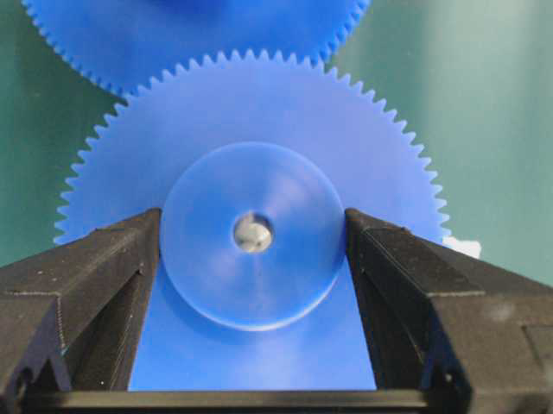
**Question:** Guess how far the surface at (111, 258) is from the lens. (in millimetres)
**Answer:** 124 mm.

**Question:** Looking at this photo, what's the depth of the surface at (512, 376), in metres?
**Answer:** The camera is 0.079 m from the surface at (512, 376).

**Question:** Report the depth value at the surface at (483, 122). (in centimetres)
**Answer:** The depth is 26.0 cm.

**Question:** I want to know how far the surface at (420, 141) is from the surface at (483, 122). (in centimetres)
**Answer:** Somewhere around 3.1 cm.

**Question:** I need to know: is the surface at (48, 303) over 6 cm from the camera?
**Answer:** Yes

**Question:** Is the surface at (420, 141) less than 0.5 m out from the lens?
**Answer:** Yes

